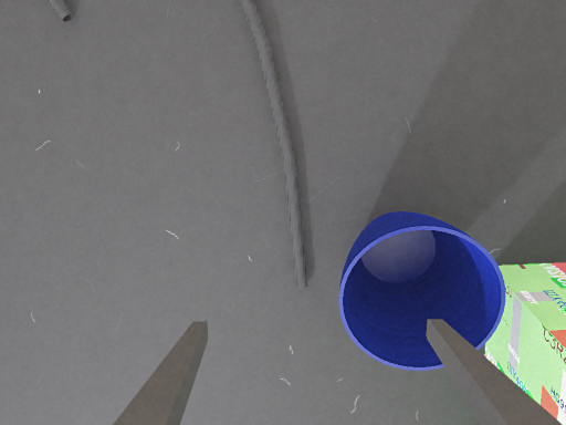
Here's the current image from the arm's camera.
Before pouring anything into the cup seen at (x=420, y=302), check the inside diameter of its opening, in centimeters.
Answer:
5.8
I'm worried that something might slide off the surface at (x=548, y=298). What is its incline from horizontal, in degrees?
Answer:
90
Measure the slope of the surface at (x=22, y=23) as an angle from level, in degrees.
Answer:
0
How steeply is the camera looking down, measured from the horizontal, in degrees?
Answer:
72
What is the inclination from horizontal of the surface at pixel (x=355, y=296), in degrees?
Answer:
78
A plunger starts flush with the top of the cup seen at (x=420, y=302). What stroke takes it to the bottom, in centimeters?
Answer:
5.3
